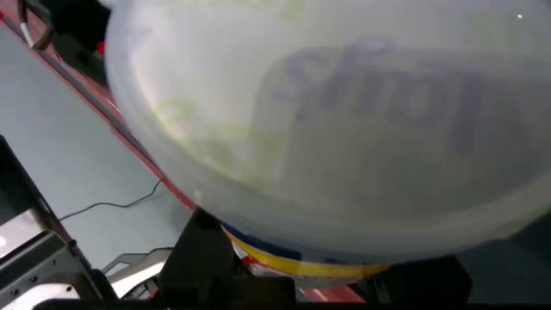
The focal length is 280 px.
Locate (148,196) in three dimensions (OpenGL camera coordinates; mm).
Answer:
(-585, -186, -1302)

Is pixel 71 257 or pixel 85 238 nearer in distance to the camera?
pixel 71 257

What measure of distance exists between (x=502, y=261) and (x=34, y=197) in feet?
2.19

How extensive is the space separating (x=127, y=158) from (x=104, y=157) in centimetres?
12.3

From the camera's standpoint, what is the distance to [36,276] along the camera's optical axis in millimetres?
442

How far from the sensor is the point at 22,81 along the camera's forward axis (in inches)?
62.27

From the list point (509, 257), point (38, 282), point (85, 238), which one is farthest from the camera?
point (85, 238)

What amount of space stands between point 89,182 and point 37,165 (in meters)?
0.30

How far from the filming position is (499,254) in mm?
283

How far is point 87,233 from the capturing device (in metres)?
1.26

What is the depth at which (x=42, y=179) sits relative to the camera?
1.36m

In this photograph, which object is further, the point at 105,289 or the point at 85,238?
the point at 85,238

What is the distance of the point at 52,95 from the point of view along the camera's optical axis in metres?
1.54

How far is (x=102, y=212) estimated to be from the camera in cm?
129.4

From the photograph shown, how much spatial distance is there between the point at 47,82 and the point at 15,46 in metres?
0.38

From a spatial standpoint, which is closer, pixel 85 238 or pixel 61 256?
pixel 61 256

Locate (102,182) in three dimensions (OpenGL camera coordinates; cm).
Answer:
(-82.7, -12.7, -134.3)

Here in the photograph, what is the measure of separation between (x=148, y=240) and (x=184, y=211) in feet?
0.64

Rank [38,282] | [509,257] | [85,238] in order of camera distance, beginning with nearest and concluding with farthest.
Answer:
[509,257] → [38,282] → [85,238]

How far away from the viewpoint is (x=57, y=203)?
1311 millimetres

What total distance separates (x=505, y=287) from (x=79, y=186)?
5.160 feet

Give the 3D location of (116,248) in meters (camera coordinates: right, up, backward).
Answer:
(-0.693, -0.401, -1.231)

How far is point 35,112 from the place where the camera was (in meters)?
1.50
